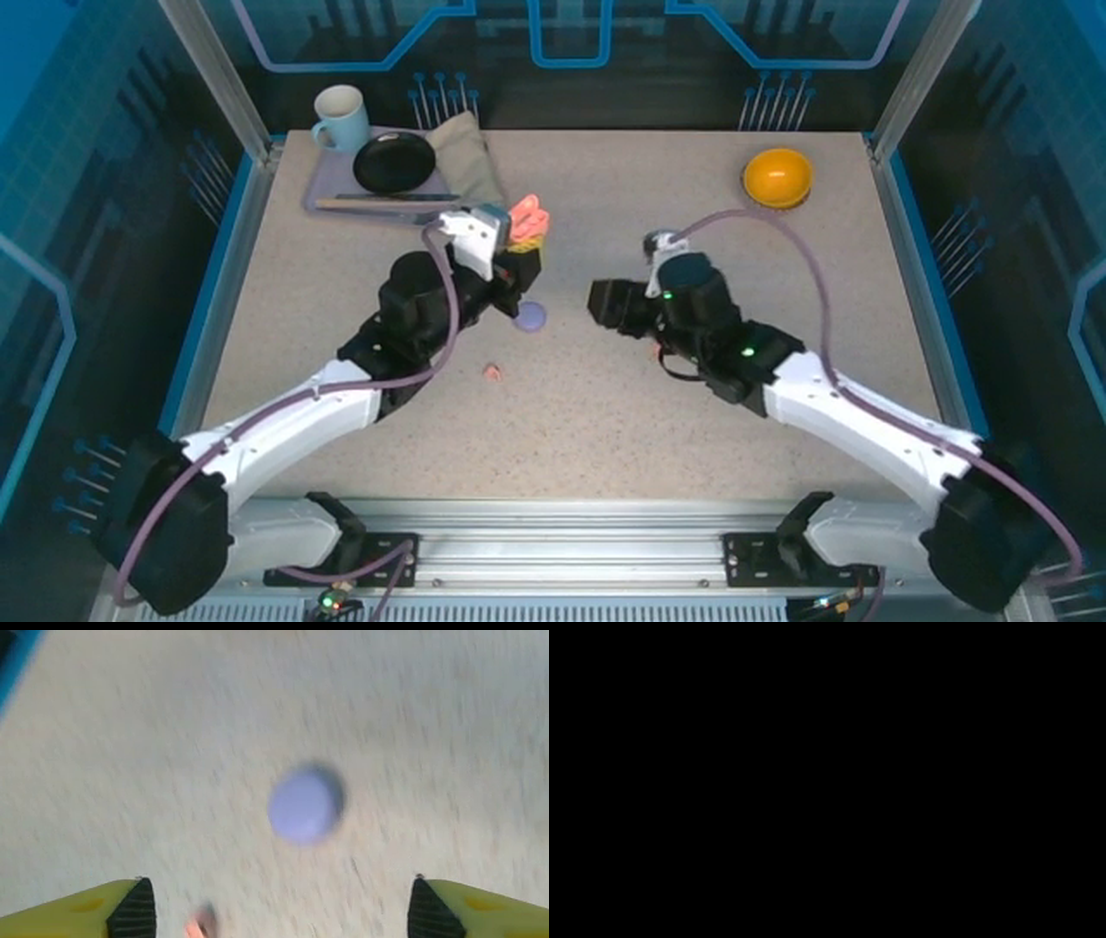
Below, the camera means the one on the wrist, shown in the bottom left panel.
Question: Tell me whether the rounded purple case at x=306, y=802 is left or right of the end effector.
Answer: right

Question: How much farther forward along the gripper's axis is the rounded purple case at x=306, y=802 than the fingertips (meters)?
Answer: 0.191

